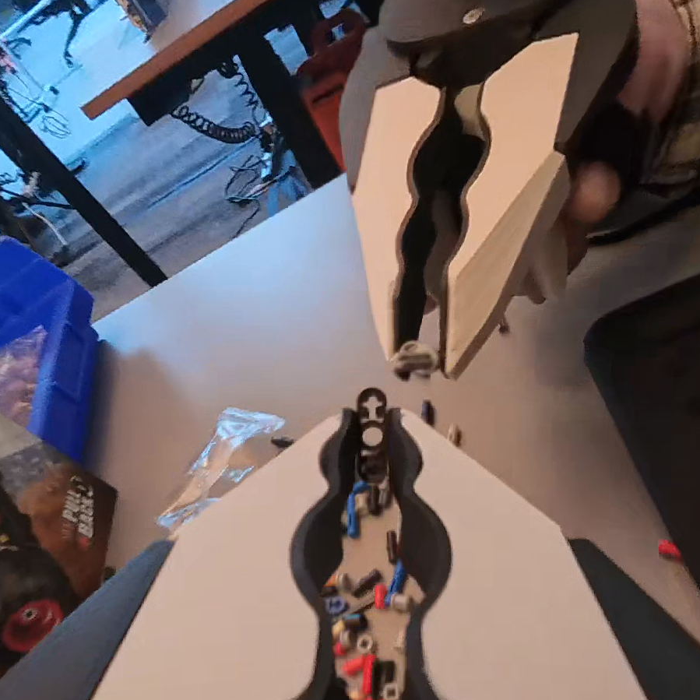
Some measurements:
Roughly how far is the spot at (413, 230) from the spot at (451, 55) in the actual scene, in centimeters? Roughly is fine.
Answer:
Somewhere around 7 cm.
how far apart the spot at (43, 473) and the spot at (694, 1)
Answer in centimeters. Roughly is fine.
Answer:
It's about 38 cm.
depth of the spot at (451, 55)
Answer in centimeters. Roughly is fine.
Answer:
About 23 cm.
camera to the spot at (43, 473) distance pls
Answer in centimeters. Roughly is fine.
Answer:
Depth: 37 cm.
What distance is the spot at (600, 655) from the camera at, in centimeters? Roughly is fine.
Answer:
Looks like 7 cm.
